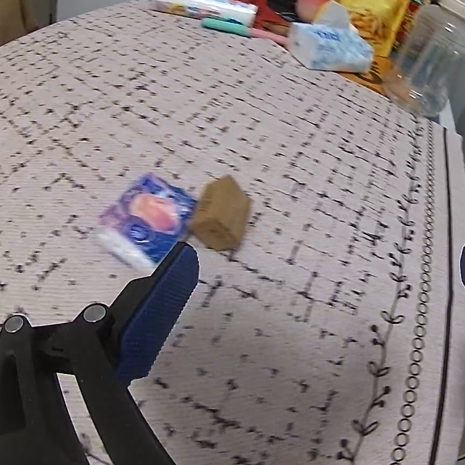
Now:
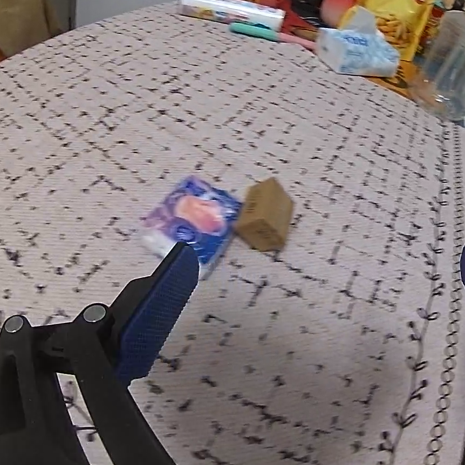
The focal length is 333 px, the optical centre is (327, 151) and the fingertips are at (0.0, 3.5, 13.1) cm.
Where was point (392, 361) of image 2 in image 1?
[353, 366]
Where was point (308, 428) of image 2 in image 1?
[262, 433]
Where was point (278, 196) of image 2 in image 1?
[233, 194]
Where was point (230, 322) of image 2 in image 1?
[182, 323]
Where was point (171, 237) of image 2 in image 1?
[125, 235]
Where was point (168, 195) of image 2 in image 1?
[124, 193]
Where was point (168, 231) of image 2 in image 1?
[122, 229]
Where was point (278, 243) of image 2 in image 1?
[232, 242]
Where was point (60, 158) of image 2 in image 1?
[24, 156]
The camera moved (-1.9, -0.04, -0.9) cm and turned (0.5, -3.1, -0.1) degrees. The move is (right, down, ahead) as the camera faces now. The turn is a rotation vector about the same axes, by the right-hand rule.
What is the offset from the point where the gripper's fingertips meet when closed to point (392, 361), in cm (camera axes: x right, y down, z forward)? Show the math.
Same point in image 1: (353, 366)
Lens distortion: too large to triangulate
Depth by eye ≈ 19.9 cm
Right of the camera ≈ 4.7 cm
Down from the camera ≈ 15.0 cm
Offset = (right, down, depth) - fingertips = (4.7, 15.0, 19.9) - (0.0, 3.5, 13.1) = (4.7, 11.5, 6.8) cm
Would closing now pinch that exact spot? no
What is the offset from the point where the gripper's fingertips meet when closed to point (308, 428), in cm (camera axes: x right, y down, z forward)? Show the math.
Same point in image 1: (262, 433)
Lens distortion: too large to triangulate
Depth by eye ≈ 14.6 cm
Right of the camera ≈ -1.1 cm
Down from the camera ≈ 16.4 cm
Offset = (right, down, depth) - fingertips = (-1.1, 16.4, 14.6) - (0.0, 3.5, 13.1) = (-1.1, 12.9, 1.5) cm
Would closing now pinch that exact spot? no
